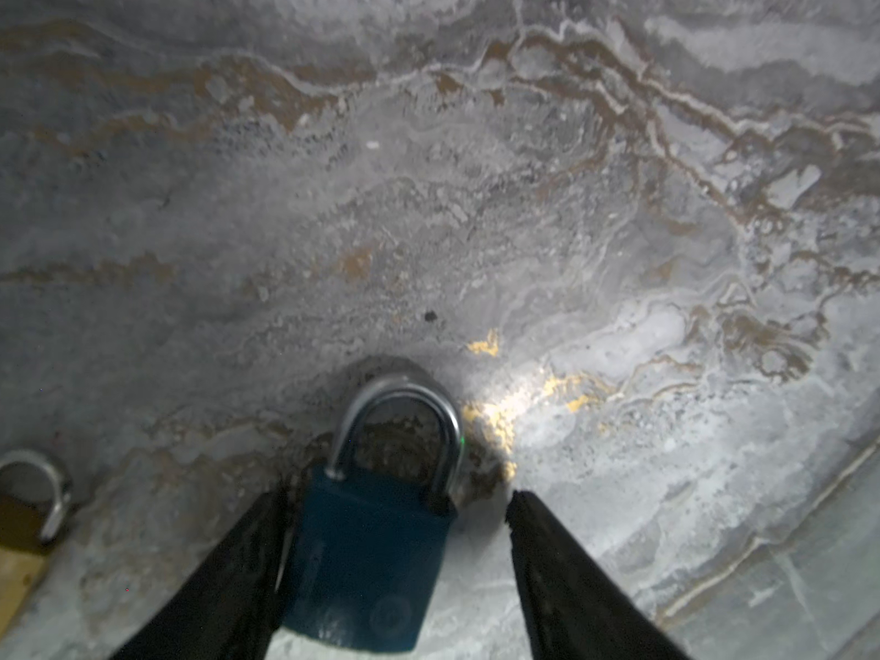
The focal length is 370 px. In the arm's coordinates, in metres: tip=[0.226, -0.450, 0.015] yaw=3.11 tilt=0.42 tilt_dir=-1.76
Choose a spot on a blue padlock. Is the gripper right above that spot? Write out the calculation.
Blue padlock: at (375, 523)
Where the gripper would land: (398, 522)
Error right in the image ≈ -0.006 m
Error up in the image ≈ 0.006 m
Image right, in the arm's axes = (cos(yaw), sin(yaw)) = (cos(3.11), sin(3.11)) = (-1.000, 0.032)
Image up, in the arm's axes = (-sin(yaw), cos(yaw)) = (-0.032, -1.000)
Move = error right × image right + error up × image up = -0.006 × (-1.000, 0.032) + 0.006 × (-0.032, -1.000) = (0.006, -0.006) m
Target = tip + move = (0.226, -0.450) + (0.006, -0.006) = (0.232, -0.456) m
Distance to move = √(0.006² + (-0.006)²) = 0.008 m
Lined up (within 0.02 m)? 0.008 < 0.02, so yes
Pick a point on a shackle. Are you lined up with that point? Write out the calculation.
Shackle: at (16, 457)
Where the gripper would land: (398, 522)
Error right in the image ≈ -0.090 m
Error up in the image ≈ 0.019 m
Image right, in the arm's axes = (cos(yaw), sin(yaw)) = (cos(3.11), sin(3.11)) = (-1.000, 0.032)
Image up, in the arm's axes = (-sin(yaw), cos(yaw)) = (-0.032, -1.000)
Move = error right × image right + error up × image up = -0.090 × (-1.000, 0.032) + 0.019 × (-0.032, -1.000) = (0.089, -0.022) m
Target = tip + move = (0.226, -0.450) + (0.089, -0.022) = (0.315, -0.472) m
Distance to move = √(0.089² + (-0.022)²) = 0.092 m
Lined up (within 0.02 m)? 0.092 ≥ 0.02, so no
